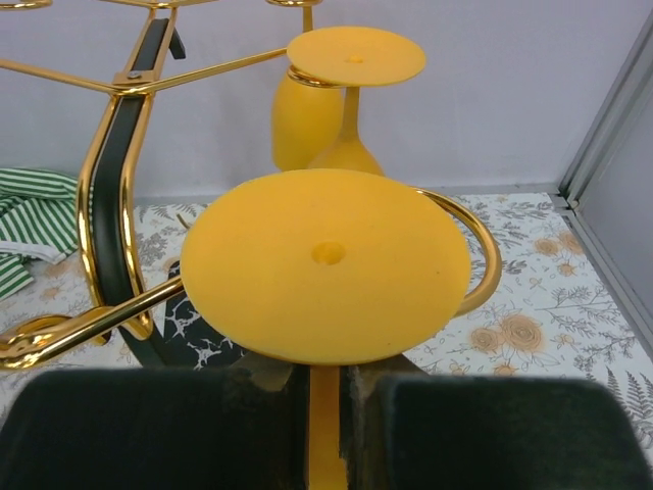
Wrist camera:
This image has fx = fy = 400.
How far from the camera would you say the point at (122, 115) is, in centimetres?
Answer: 18.1
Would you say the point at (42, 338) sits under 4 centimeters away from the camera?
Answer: no
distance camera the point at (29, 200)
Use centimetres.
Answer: 54.9
